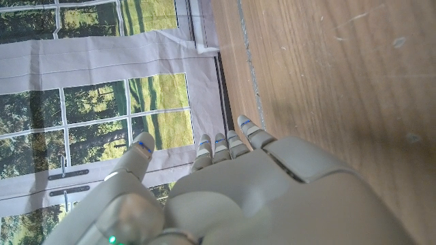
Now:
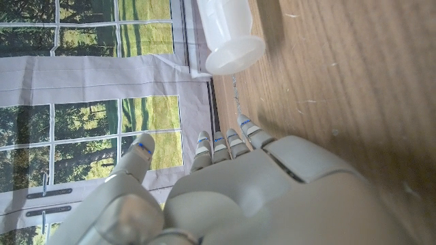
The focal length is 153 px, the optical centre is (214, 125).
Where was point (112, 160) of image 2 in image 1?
[123, 141]
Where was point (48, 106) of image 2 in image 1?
[57, 90]
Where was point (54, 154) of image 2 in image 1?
[68, 137]
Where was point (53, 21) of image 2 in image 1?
[52, 2]
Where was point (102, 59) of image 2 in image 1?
[105, 39]
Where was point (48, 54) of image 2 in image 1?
[51, 37]
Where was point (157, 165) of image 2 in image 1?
[168, 144]
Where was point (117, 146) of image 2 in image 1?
[128, 127]
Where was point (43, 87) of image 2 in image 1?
[50, 71]
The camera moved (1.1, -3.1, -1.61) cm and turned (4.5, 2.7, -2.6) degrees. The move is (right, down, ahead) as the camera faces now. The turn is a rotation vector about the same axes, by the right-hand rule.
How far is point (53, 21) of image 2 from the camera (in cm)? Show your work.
Same point in image 1: (52, 2)
Lens distortion: small, but non-square pixels can throw off triangulation
Depth by eye ≈ 52.9 cm
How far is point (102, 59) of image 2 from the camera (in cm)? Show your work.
Same point in image 1: (105, 39)
Lens distortion: small, but non-square pixels can throw off triangulation
Depth by eye ≈ 52.8 cm
